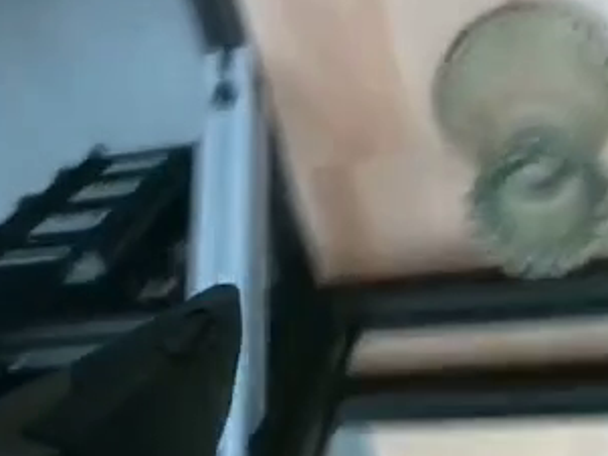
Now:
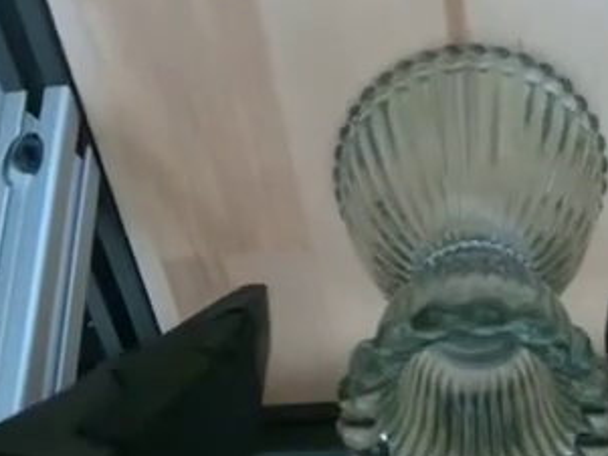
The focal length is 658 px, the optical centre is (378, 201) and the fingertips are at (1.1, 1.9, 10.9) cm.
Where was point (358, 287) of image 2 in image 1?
[446, 178]
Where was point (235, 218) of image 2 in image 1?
[362, 134]
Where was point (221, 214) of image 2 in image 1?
[352, 132]
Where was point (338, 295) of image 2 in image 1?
[430, 186]
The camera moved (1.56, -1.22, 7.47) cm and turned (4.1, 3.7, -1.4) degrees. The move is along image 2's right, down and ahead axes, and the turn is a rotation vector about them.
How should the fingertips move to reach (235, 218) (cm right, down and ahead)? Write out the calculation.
Same point in image 1: (362, 134)
Lens distortion: small
With the camera's turn undone = (362, 134) rotated by (-4.1, -3.7, 1.4) degrees = (321, 180)
Shift in x = 321 - 235 = 86 px
Pixels from centre = 321 - 378 = -57 px
Depth = (focal length * move right - pixels from centre * move ahead) / shift = (658 * 1.56 - (-57) * 7.47) / 86 = (1026.48 - (-425.79)) / 86 = 1452.27 / 86 = 16.9 cm
Right of the camera = (x - centre x) * depth / focal length = (235 - 378) * 16.9 / 658 = -3.7 cm
Down from the camera = (y - centre y) * depth / focal length = (218 - 201) * 16.9 / 658 = 0.4 cm
From the fingertips = (right, down, depth) - fingertips = (-3.7, 0.4, 16.9) - (1.1, 1.9, 10.9) = (-4.8, -1.5, 6.0) cm
Between the fingers? no
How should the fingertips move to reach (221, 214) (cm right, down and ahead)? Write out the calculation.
Same point in image 1: (352, 132)
Lens distortion: small
With the camera's turn undone = (352, 132) rotated by (-4.1, -3.7, 1.4) degrees = (311, 178)
Shift in x = 311 - 221 = 90 px
Pixels from centre = 311 - 378 = -67 px
Depth = (focal length * move right - pixels from centre * move ahead) / shift = (658 * 1.56 - (-67) * 7.47) / 90 = (1026.48 - (-500.49)) / 90 = 1526.97 / 90 = 17.0 cm
Right of the camera = (x - centre x) * depth / focal length = (221 - 378) * 17.0 / 658 = -4.1 cm
Down from the camera = (y - centre y) * depth / focal length = (214 - 201) * 17.0 / 658 = 0.3 cm
From the fingertips = (right, down, depth) - fingertips = (-4.1, 0.3, 17.0) - (1.1, 1.9, 10.9) = (-5.2, -1.6, 6.1) cm
Between the fingers? no
